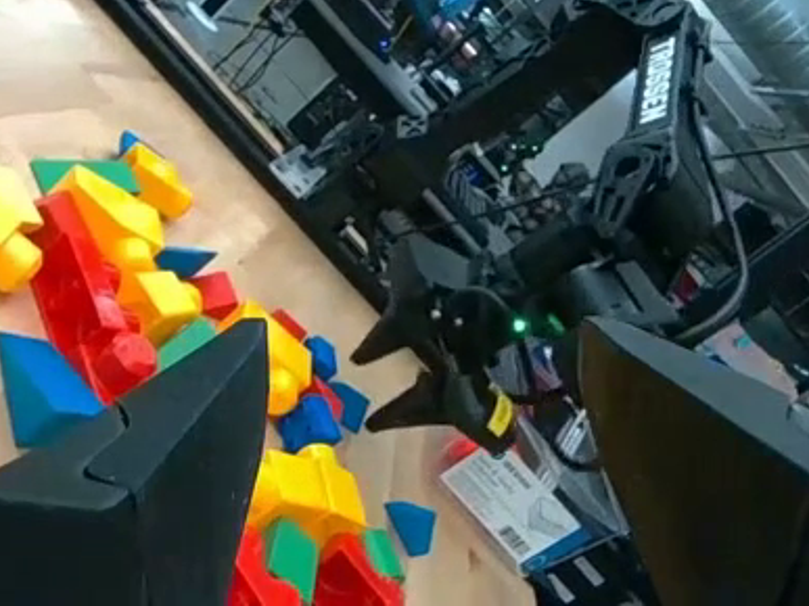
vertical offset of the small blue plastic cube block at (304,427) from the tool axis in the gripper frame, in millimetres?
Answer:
Move 209 millimetres down.
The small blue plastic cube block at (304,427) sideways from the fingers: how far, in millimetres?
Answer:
Looks like 44 millimetres to the left.
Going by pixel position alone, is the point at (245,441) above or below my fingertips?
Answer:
In the picture, the point at (245,441) is below the fingertips.
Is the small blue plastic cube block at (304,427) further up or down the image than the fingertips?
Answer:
The small blue plastic cube block at (304,427) is further down in the image.
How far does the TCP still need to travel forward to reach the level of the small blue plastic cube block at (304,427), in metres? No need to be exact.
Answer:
It's 0.27 metres.
